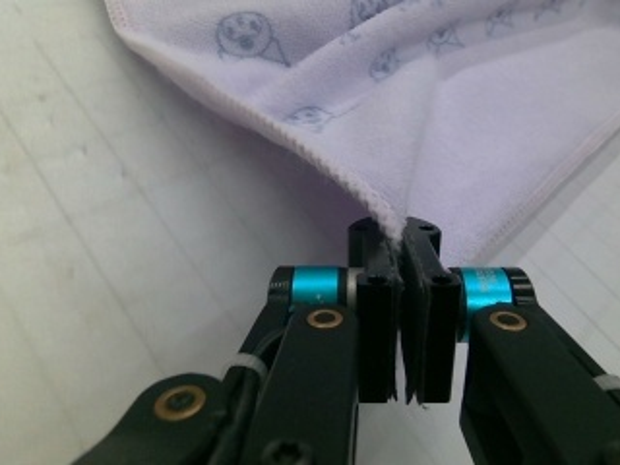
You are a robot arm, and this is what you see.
camera to the point at (39, 95) distance pls
A) 11.1 inches
B) 2.8 inches
C) 5.6 inches
C
Which object lies further away from the lens, the fabric at pixel (479, 107) or the point at (491, 221)?
A) the point at (491, 221)
B) the fabric at pixel (479, 107)
B
Which is closer to the camera if you compare the point at (351, 301) and the point at (450, 37)?
A) the point at (450, 37)
B) the point at (351, 301)
B
